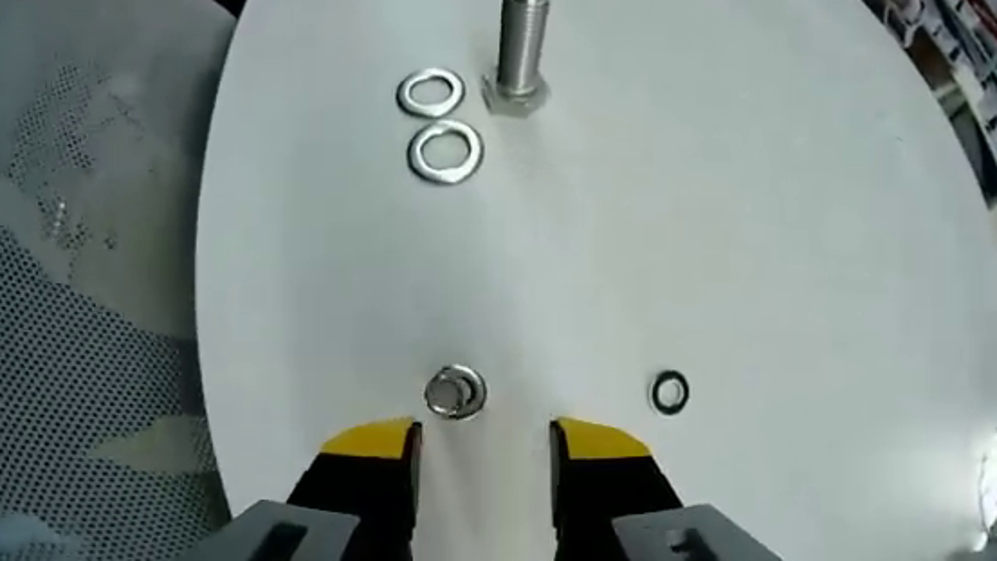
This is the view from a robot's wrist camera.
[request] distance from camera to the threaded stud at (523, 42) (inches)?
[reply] Depth: 6 inches.
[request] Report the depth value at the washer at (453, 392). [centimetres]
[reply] Depth: 14 centimetres.
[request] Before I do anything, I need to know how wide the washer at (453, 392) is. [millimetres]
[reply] Roughly 23 millimetres.
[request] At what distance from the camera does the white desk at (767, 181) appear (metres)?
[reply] Estimated at 0.17 metres.
